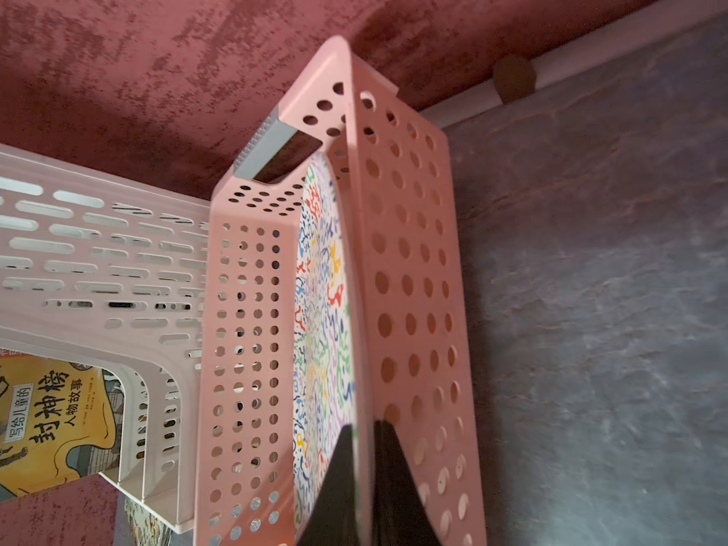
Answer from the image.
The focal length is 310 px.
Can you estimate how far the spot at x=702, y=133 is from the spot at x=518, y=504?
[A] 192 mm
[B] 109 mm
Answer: [A] 192 mm
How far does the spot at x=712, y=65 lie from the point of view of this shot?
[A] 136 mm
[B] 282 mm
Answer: [A] 136 mm
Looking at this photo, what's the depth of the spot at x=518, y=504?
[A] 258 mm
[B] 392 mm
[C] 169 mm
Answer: [C] 169 mm
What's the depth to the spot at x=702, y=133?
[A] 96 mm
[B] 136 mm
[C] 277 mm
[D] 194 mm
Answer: [B] 136 mm
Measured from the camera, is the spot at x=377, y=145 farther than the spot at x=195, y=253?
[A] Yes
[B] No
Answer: [B] No
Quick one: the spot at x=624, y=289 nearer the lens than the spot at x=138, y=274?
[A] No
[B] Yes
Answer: [B] Yes
